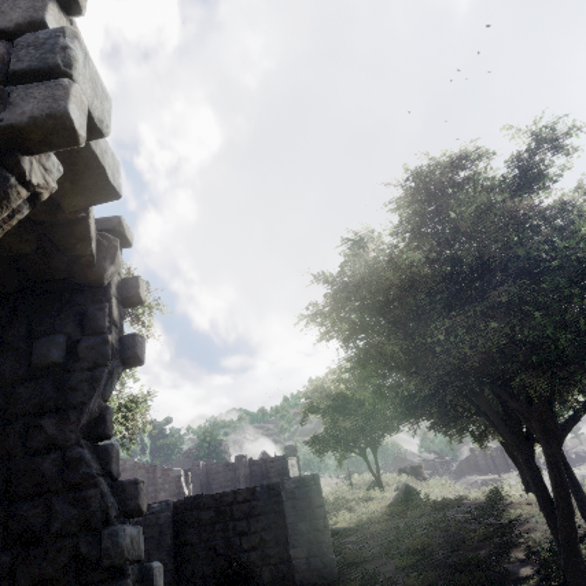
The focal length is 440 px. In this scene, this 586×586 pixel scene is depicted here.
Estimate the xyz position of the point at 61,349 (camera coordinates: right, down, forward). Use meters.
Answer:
(-2.66, 0.65, 4.93)

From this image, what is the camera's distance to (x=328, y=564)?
527 inches

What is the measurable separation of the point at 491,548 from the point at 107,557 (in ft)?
40.4

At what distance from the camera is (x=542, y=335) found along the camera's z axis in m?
8.23

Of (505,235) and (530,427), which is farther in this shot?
(530,427)

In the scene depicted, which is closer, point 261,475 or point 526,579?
point 526,579

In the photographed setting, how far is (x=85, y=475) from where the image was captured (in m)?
4.33

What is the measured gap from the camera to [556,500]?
30.0ft

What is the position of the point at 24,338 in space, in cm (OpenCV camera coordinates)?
(-321, 54, 510)

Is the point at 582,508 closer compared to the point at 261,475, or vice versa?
the point at 582,508

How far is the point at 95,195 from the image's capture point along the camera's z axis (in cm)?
400

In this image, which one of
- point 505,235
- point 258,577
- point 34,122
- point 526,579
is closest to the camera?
point 34,122

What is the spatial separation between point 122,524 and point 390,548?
1352cm

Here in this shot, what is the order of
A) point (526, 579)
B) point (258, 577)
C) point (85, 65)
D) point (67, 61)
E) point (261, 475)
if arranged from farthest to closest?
point (261, 475), point (258, 577), point (526, 579), point (85, 65), point (67, 61)

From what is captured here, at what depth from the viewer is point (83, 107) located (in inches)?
86.9

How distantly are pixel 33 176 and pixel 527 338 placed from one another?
8.50 meters

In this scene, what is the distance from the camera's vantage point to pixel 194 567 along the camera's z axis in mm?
13686

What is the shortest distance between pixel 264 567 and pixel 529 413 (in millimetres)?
9421

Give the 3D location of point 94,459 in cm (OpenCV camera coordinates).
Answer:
(-211, 176, 455)

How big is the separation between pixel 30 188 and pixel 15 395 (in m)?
3.55

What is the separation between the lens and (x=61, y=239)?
14.9 ft

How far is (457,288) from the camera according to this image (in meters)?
8.70

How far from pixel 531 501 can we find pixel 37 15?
72.2 ft
